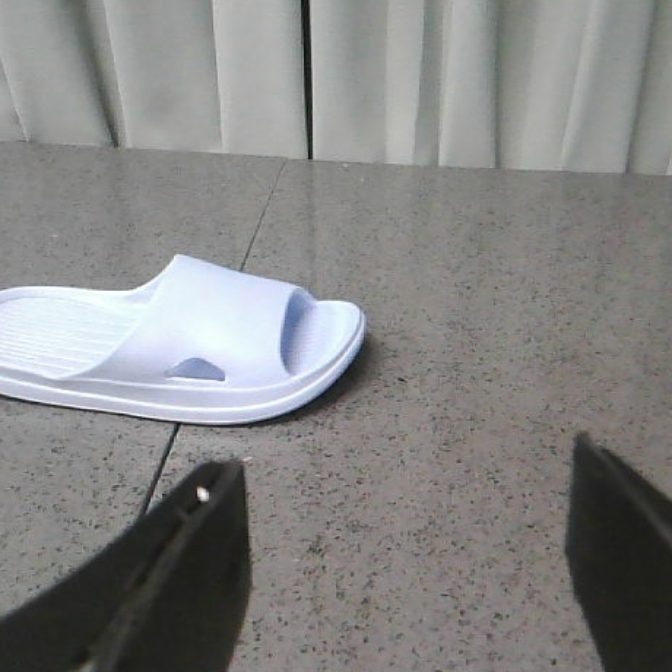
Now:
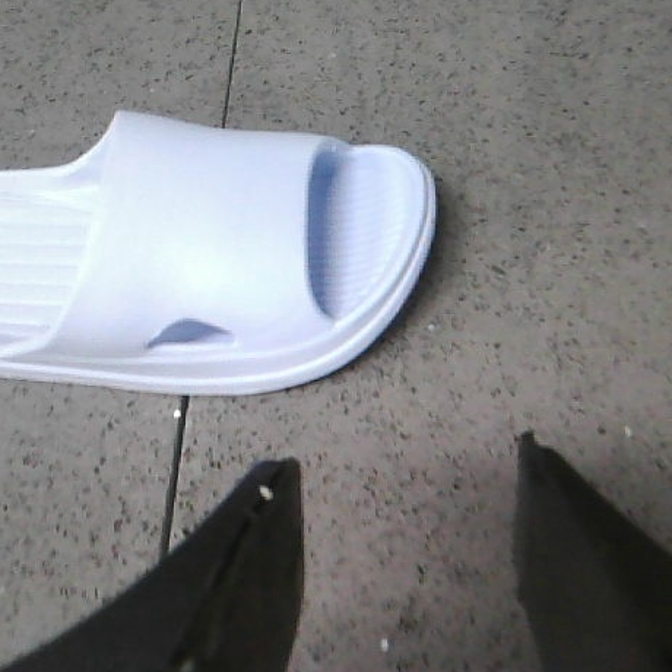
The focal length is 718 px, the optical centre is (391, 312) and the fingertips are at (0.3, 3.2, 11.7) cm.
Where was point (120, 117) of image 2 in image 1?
[179, 257]
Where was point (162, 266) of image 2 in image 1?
[190, 325]
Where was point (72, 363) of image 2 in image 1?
[107, 388]
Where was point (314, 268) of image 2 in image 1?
[283, 347]
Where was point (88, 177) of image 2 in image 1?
[139, 300]
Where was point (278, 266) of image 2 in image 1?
[261, 336]
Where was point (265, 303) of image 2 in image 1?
[250, 353]
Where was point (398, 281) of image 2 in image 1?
[335, 360]
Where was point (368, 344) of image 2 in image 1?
[310, 398]
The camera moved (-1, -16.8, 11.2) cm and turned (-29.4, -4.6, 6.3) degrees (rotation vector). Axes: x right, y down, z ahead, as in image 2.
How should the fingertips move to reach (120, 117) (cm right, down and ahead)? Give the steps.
In image 1: (179, 257)
Lens distortion: small
Corrected for the turn = (179, 257) rotated by (29.4, 4.6, -6.3) degrees = (180, -134)
Disparity in y = -134 - 117 = -251 px
Pixels from centre = -134 - 312 = -446 px
Depth = (focal length * move down - pixels from centre * move ahead) / disparity = (718 * (-16.8) - (-446) * 11.2) / (-251) = (-12062.4 - (-4995.2)) / (-251) = -7067.2 / (-251) = 28.2 cm
Right of the camera = (x - centre x) * depth / focal length = (120 - 391) * 28.2 / 718 = -10.6 cm
Down from the camera = (y - centre y) * depth / focal length = (117 - 312) * 28.2 / 718 = -7.7 cm
From the fingertips = (right, down, depth) - fingertips = (-10.6, -7.7, 28.2) - (0.3, 3.2, 11.7) = (-10.9, -10.9, 16.5) cm
Between the fingers? no
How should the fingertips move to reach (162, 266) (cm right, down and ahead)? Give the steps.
In image 1: (190, 325)
Lens distortion: small
Corrected for the turn = (190, 325) rotated by (29.4, 4.6, -6.3) degrees = (212, -48)
Disparity in y = -48 - 266 = -314 px
Pixels from centre = -48 - 312 = -360 px
Depth = (focal length * move down - pixels from centre * move ahead) / disparity = (718 * (-16.8) - (-360) * 11.2) / (-314) = (-12062.4 - (-4032)) / (-314) = -8030.4 / (-314) = 25.6 cm
Right of the camera = (x - centre x) * depth / focal length = (162 - 391) * 25.6 / 718 = -8.2 cm
Down from the camera = (y - centre y) * depth / focal length = (266 - 312) * 25.6 / 718 = -1.6 cm
From the fingertips = (right, down, depth) - fingertips = (-8.2, -1.6, 25.6) - (0.3, 3.2, 11.7) = (-8.5, -4.8, 13.9) cm
Between the fingers? no
